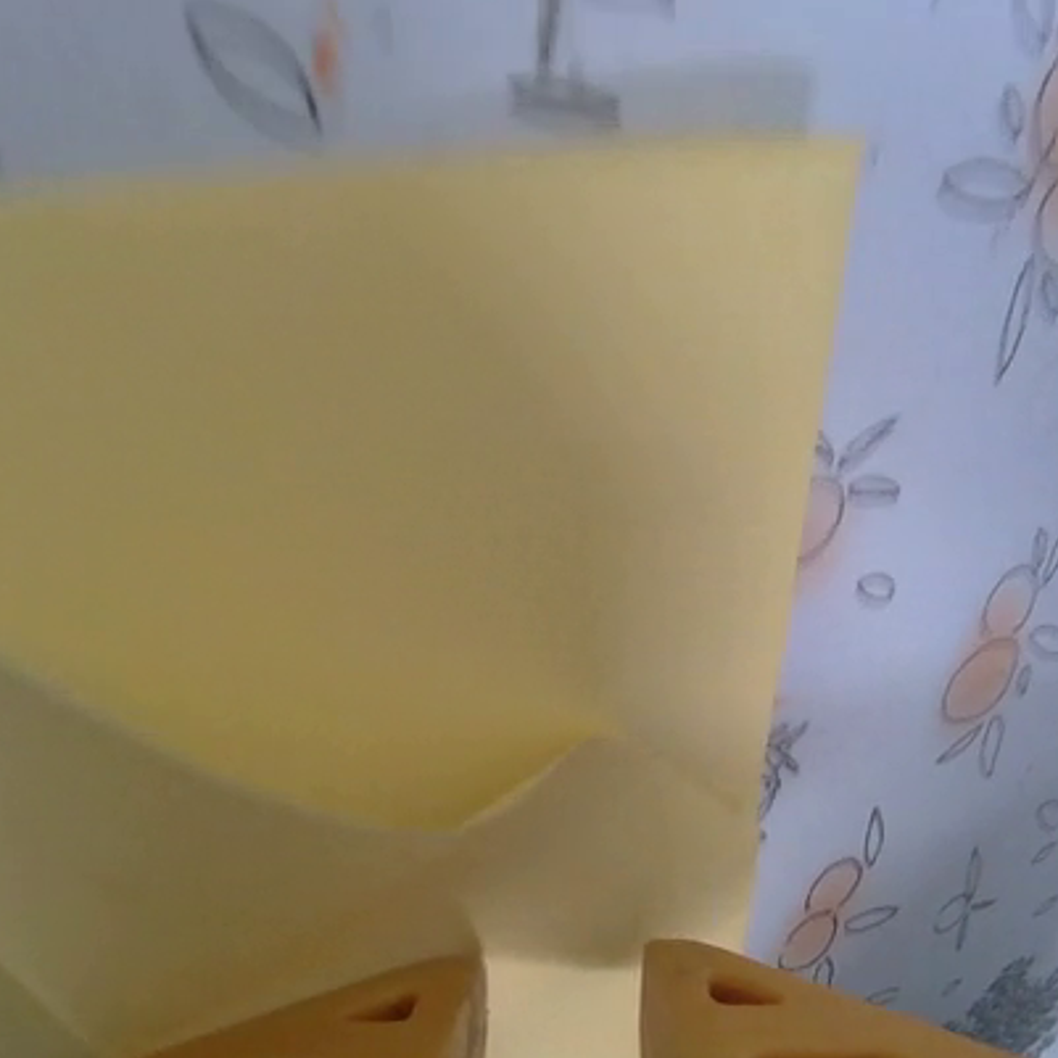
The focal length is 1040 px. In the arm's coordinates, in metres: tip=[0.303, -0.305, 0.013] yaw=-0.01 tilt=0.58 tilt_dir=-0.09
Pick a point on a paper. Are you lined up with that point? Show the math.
Paper: pixel (259, 576)
Where the gripper would land: (545, 981)
Gap right in the picture ≈ -0.019 m
Gap up in the picture ≈ 0.047 m
Picture right, in the arm's axes = (cos(yaw), sin(yaw)) = (cos(-0.01), sin(-0.01)) = (1.000, -0.010)
Picture up, in the arm's axes = (-sin(yaw), cos(yaw)) = (0.010, 1.000)
Move = gap right * picture right + gap up * picture up = -0.019 * (1.000, -0.010) + 0.047 * (0.010, 1.000) = (-0.019, 0.047) m
Goal = tip + move = (0.303, -0.305) + (-0.019, 0.047) = (0.284, -0.258) m
Distance to move = sqrt((-0.019)^2 + 0.047^2) = 0.051 m
Lined up (within 0.02 m)? 0.051 >= 0.02, so no
